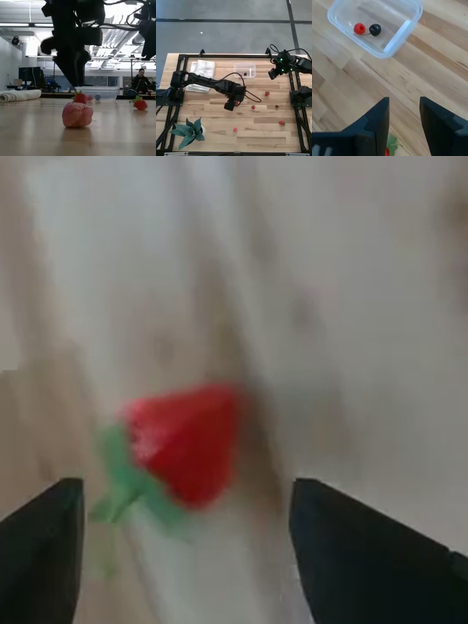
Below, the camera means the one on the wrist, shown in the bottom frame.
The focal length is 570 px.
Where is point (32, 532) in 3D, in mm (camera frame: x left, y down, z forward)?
(29, 20, 76)

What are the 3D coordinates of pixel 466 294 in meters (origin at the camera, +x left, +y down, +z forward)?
(-0.058, -0.024, 0.155)

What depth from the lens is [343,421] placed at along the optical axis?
15.3 cm

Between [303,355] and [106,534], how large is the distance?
0.233 ft

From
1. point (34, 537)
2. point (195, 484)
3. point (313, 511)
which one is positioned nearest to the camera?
point (34, 537)

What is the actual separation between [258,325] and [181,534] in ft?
0.194

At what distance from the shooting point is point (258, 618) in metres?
0.153

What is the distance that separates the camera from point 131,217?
0.146 meters

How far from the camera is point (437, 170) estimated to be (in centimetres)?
15.3

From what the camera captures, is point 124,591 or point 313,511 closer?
point 313,511

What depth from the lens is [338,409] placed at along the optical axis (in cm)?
15.3

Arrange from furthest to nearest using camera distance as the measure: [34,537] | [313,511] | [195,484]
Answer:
1. [195,484]
2. [313,511]
3. [34,537]

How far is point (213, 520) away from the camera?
0.495 ft

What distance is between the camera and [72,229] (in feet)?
0.476

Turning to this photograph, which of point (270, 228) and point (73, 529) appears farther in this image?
point (270, 228)

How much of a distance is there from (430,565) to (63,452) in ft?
0.331

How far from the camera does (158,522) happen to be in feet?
0.491

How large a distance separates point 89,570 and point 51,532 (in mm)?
79

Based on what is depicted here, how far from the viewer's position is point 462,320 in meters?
0.155

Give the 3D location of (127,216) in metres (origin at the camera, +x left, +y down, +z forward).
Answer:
(0.028, -0.046, 0.146)

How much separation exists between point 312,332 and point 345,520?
0.234ft
